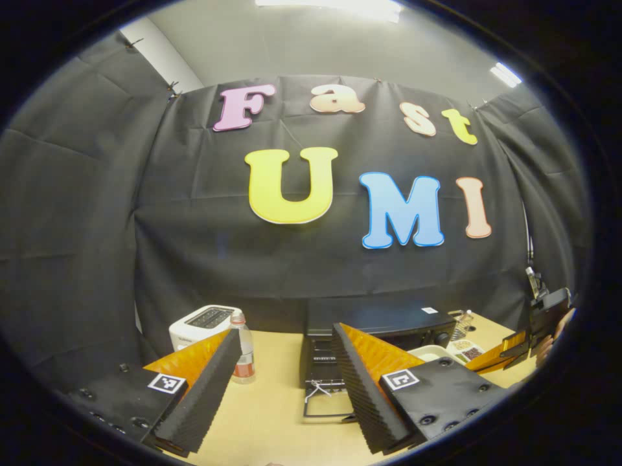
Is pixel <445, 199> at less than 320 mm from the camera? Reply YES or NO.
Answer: NO
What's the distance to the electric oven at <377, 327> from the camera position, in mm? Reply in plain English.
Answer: Measured from the camera, the electric oven at <377, 327> is 382 mm away.
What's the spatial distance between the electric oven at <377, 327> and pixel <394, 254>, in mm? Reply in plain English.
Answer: The distance of the electric oven at <377, 327> from pixel <394, 254> is about 411 mm.
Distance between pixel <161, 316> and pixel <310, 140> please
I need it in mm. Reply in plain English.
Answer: A string stretched from pixel <161, 316> to pixel <310, 140> would measure 1084 mm.
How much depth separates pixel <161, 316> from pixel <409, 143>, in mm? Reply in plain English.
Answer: Pixel <409, 143> is more remote from the camera than pixel <161, 316> by 145 mm.
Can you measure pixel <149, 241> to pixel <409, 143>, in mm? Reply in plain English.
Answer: The direct distance between pixel <149, 241> and pixel <409, 143> works out to 1247 mm.
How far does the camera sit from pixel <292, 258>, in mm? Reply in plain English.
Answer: The image puts pixel <292, 258> at a depth of 716 mm.
